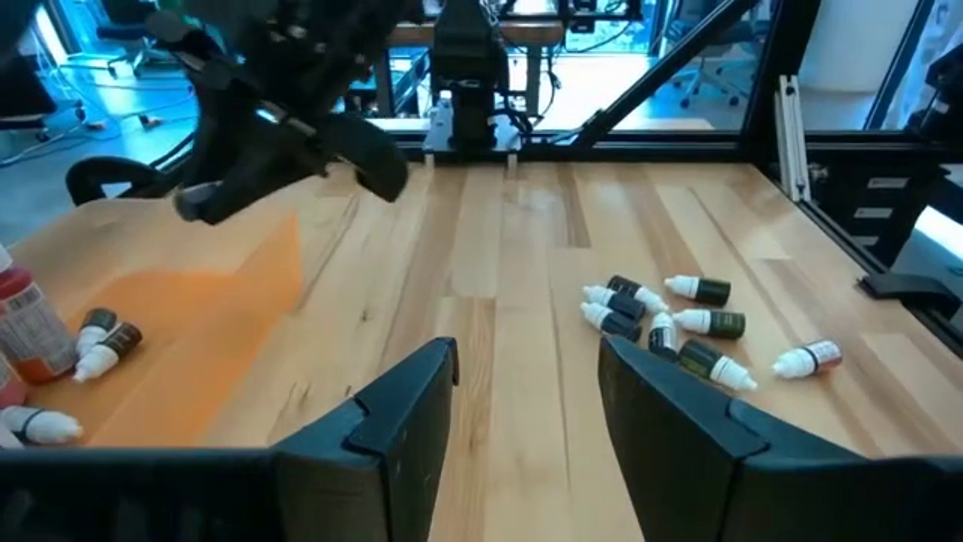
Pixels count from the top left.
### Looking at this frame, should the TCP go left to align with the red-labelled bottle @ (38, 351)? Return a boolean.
True

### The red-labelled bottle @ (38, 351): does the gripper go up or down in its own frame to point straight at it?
down

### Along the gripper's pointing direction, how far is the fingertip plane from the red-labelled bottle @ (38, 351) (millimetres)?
179

